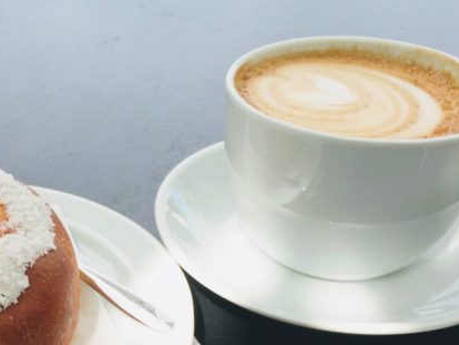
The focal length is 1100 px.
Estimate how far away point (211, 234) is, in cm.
41.2
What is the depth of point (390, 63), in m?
0.42
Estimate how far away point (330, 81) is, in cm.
41.4
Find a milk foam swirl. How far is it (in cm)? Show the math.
Location: (344, 100)
Endpoints: (244, 82), (441, 115)
Apparent span = √((441 − 244)² + (115 − 82)²) = 200 px
Actual span ≈ 7.3 cm
Distance from the camera = focal length × actual span / apparent span = 1100 × 7.3 / 200 = 40.1 cm
